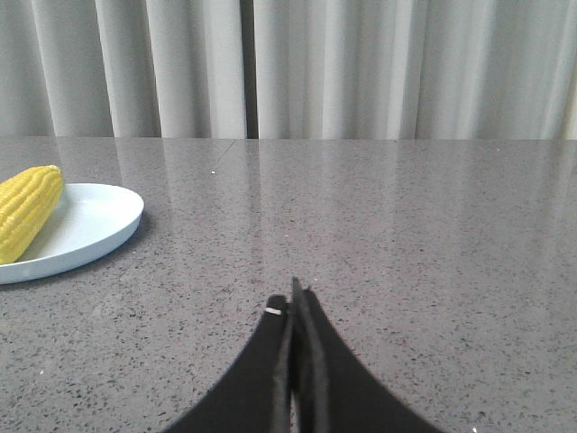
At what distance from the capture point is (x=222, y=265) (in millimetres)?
356

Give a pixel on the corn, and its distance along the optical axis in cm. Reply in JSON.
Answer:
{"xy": [26, 210], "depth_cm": 36.6}

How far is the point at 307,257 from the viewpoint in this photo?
0.366m

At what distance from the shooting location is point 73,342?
10.63 inches

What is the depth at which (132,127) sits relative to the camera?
80.0 cm

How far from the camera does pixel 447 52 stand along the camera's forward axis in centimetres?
71.0

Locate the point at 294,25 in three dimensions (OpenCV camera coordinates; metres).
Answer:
(0.014, -0.292, 0.723)

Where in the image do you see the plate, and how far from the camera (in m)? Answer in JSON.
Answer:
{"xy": [95, 222], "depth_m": 0.434}

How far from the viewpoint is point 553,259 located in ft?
1.177

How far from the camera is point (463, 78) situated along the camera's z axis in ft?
2.359

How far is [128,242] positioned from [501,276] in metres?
0.309

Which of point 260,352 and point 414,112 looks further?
point 414,112

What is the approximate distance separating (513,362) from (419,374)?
2.17 inches

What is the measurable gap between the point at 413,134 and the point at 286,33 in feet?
0.886

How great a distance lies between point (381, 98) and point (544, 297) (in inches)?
19.28

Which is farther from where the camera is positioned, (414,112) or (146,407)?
(414,112)

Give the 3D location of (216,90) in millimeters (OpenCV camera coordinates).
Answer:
(-118, -197, 760)

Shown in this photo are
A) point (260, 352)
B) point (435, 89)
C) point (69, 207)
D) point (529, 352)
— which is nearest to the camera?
point (260, 352)

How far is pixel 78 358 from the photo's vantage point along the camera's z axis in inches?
10.13
